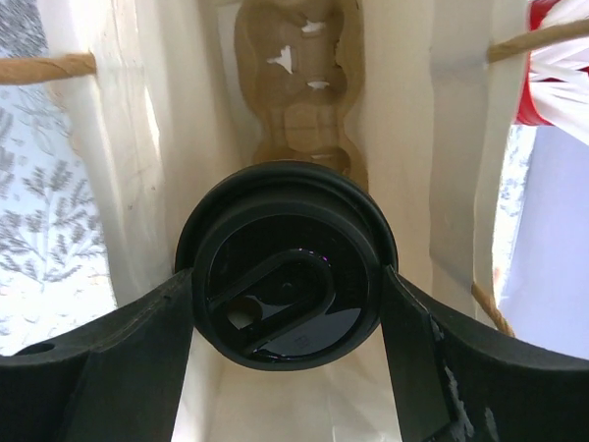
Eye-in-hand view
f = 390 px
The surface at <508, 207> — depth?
The z-distance from the camera to the surface at <508, 207> is 58.3 centimetres.
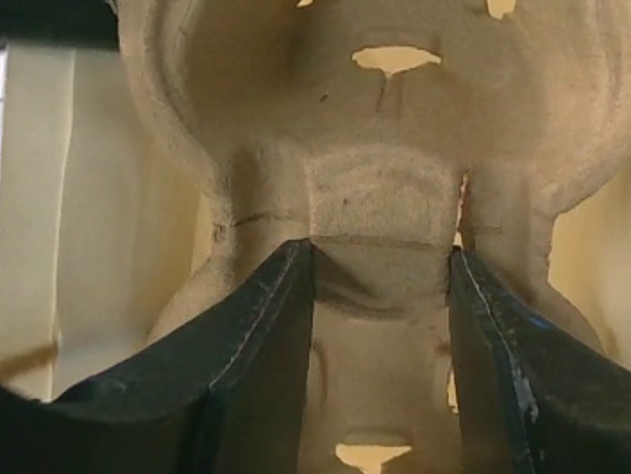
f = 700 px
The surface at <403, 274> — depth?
The z-distance from the camera to the surface at <403, 274> is 14.3 centimetres.
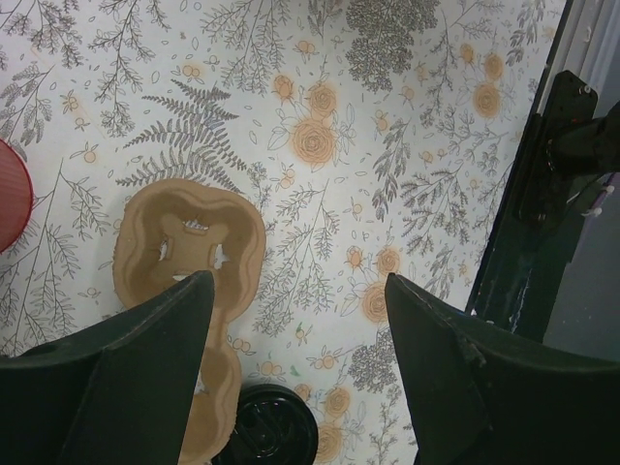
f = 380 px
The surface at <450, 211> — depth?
The z-distance from the camera to the surface at <450, 211> is 41.3 centimetres.
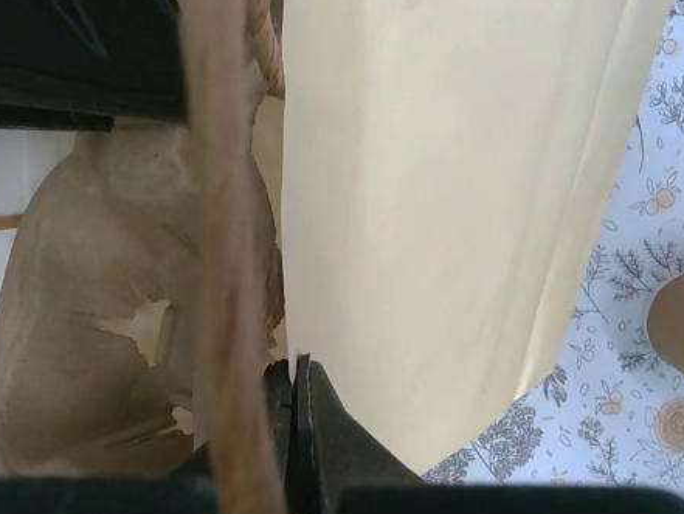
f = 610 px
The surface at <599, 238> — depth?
The z-distance from the camera to the surface at <599, 238> is 41.2 centimetres.
